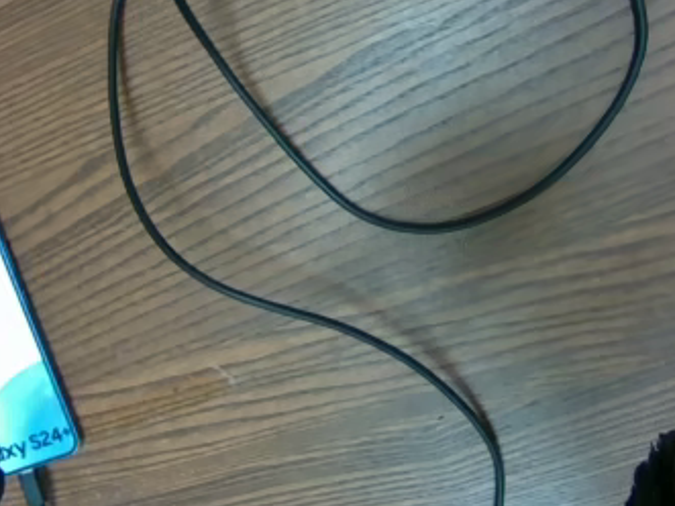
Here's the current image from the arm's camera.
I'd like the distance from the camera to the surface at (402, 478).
~35.9 cm.
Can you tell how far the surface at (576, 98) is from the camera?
~30.3 cm.
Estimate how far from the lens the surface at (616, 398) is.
~32.8 cm.
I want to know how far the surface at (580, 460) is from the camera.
~33.8 cm.
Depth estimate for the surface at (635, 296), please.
~31.7 cm.
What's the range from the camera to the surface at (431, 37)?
~31.0 cm.
